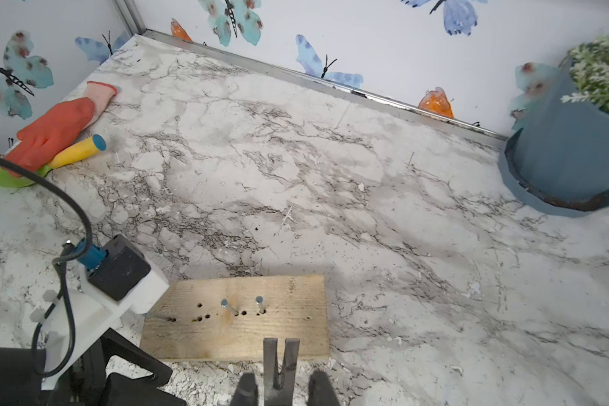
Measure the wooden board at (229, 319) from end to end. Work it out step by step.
True size ≈ 19.6 cm
Edges: (145, 322), (326, 316)
Apparent size = √((326 − 145)² + (322 − 316)²) = 181 px
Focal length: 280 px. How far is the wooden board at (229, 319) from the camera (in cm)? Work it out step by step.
Distance from the camera = focal length × true size ÷ apparent size = 280 × 19.6 ÷ 181 = 30.3 cm
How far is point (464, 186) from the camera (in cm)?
39.1
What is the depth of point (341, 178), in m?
0.415
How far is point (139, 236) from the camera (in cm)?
40.4
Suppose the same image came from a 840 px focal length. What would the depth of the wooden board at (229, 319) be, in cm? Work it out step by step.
Distance from the camera = focal length × true size ÷ apparent size = 840 × 19.6 ÷ 181 = 91.0 cm
